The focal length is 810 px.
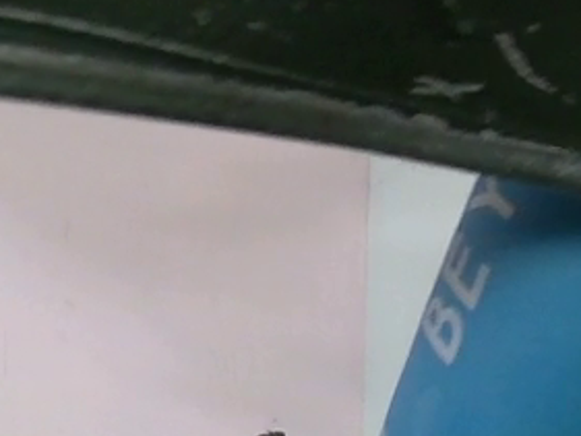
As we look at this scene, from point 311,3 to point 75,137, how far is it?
1.730 feet

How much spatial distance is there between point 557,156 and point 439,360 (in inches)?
1.20

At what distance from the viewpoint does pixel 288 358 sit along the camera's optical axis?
2.016ft

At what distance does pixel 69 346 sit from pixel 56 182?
10.7 centimetres

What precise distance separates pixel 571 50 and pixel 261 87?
0.077 feet

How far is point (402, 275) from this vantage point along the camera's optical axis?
59.3cm

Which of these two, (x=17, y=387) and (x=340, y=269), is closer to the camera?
(x=17, y=387)

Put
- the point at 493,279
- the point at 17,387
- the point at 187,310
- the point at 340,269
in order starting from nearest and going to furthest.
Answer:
the point at 493,279 < the point at 17,387 < the point at 187,310 < the point at 340,269

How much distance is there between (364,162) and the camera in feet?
2.11

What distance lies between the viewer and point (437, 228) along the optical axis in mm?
552

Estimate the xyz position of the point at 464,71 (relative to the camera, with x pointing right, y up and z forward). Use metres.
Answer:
(0.013, 0.011, 0.062)

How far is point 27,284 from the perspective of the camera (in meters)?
0.55

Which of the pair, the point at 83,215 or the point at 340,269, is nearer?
the point at 83,215

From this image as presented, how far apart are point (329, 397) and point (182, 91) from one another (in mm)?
587

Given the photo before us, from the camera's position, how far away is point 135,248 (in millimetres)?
577

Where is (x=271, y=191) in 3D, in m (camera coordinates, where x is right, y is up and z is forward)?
(-0.012, 0.019, 0.614)

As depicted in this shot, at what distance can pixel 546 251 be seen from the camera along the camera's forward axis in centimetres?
7.5

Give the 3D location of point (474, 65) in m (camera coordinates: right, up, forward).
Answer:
(0.014, 0.012, 0.061)

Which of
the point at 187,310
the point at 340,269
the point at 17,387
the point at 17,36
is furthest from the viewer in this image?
the point at 340,269

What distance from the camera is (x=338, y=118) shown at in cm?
6.2

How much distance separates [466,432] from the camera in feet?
0.27

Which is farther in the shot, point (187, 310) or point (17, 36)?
point (187, 310)
